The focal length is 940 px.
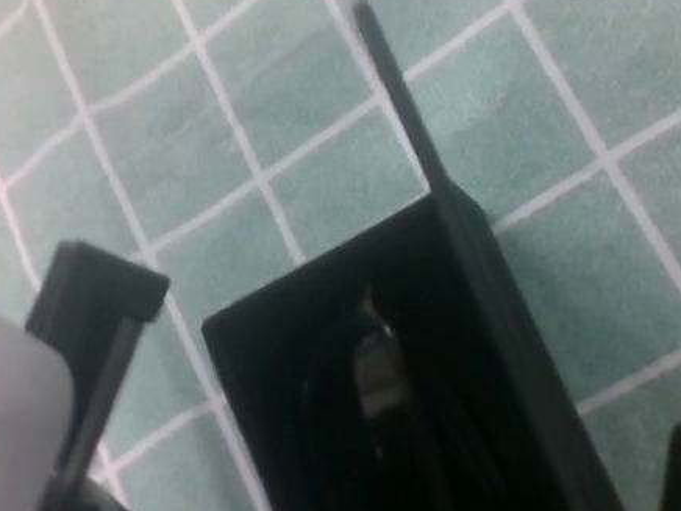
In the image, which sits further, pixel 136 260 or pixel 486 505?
pixel 136 260

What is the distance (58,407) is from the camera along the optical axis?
0.337 feet

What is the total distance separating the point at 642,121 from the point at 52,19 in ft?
0.622

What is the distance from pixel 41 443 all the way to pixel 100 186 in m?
0.196

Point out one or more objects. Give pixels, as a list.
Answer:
- case [399, 397]

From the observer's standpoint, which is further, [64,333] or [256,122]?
[256,122]

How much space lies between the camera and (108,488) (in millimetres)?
263

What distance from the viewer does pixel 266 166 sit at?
10.36 inches

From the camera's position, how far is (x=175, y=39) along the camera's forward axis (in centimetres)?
28.6

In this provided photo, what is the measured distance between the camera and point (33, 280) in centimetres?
29.1

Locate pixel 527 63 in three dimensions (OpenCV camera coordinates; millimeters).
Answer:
(46, -48, 236)

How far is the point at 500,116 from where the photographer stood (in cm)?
23.6

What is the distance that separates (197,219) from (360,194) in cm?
5.1

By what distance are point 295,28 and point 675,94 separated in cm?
10.5

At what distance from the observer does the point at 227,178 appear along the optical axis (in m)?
0.268

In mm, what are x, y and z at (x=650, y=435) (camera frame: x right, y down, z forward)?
(69, 40, 205)

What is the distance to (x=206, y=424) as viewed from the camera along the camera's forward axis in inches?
10.04

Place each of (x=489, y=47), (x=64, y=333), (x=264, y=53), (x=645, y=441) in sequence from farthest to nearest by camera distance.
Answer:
(x=264, y=53) > (x=489, y=47) > (x=645, y=441) > (x=64, y=333)
